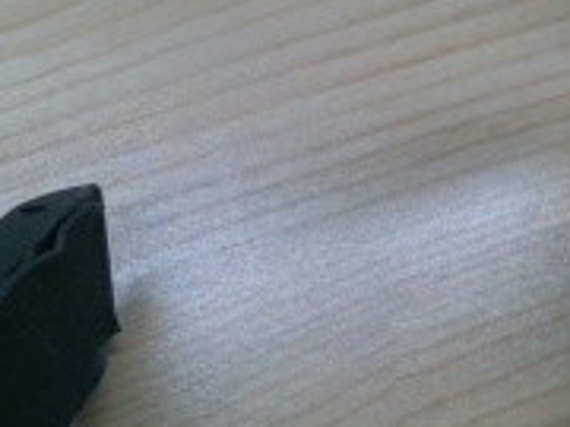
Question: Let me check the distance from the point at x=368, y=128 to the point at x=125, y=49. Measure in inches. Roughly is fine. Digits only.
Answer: 2

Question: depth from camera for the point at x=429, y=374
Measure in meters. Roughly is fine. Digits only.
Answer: 0.10

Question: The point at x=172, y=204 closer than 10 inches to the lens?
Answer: Yep.

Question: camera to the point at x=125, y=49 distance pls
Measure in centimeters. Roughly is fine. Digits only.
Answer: 13

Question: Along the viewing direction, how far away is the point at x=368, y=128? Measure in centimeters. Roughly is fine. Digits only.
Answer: 12

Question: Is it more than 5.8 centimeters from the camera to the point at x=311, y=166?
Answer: Yep.

